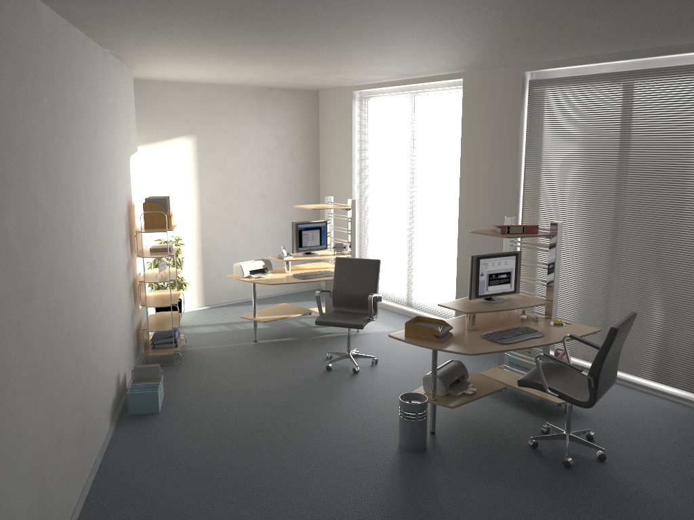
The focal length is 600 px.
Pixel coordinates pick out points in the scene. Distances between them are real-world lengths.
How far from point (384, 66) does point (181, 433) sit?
399 centimetres

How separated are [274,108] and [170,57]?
3.05 metres

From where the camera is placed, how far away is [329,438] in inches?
181

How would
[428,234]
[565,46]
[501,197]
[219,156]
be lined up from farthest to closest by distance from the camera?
[219,156]
[428,234]
[501,197]
[565,46]

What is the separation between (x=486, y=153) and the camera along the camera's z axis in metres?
6.57

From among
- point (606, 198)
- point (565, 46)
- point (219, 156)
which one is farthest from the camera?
point (219, 156)

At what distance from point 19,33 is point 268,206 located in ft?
18.6

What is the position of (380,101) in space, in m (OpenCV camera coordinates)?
(0.45, -2.14, 8.11)

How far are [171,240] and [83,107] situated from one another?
3.70m

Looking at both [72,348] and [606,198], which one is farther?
[606,198]

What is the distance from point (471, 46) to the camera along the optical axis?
4.90 m

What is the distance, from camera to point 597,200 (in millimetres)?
5684

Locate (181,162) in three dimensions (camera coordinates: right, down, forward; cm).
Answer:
(-214, -126, 776)

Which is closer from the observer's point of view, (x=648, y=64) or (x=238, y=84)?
(x=648, y=64)

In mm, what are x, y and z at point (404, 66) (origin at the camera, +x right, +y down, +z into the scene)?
(582, -1974, 6112)

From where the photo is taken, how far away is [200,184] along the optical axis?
7.97m

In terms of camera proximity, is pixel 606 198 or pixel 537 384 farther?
pixel 606 198

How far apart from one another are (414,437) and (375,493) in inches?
24.9

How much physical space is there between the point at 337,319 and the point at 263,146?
359cm

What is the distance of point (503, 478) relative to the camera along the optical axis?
403 centimetres

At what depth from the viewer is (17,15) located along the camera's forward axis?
9.77 ft

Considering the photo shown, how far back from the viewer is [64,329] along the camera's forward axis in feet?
11.7

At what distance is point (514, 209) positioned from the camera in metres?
6.36
